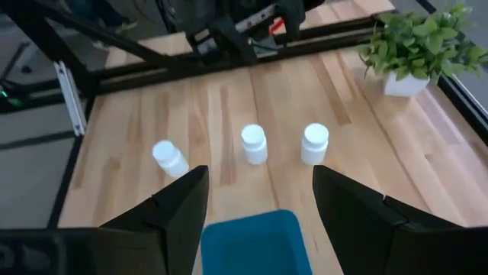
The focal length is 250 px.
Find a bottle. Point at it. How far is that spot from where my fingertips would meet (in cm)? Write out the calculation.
Where the fingertips would meet: pixel (266, 179), depth ≈ 10.9 cm
Bottle: pixel (166, 153), depth ≈ 38.5 cm
Forward = object depth - fingertip depth = 38.5 - 10.9 = 27.6 cm
Right of the fingertips ≈ -12.8 cm
Down from the fingertips ≈ 0.8 cm
Distance = √(forward² + right² + down²) = √(27.6² + (-12.8)² + 0.8²) = 30.4 cm
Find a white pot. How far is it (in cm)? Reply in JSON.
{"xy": [407, 87], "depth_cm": 42.7}
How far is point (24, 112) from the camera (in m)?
0.58
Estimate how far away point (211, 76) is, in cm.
56.2
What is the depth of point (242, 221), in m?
0.32
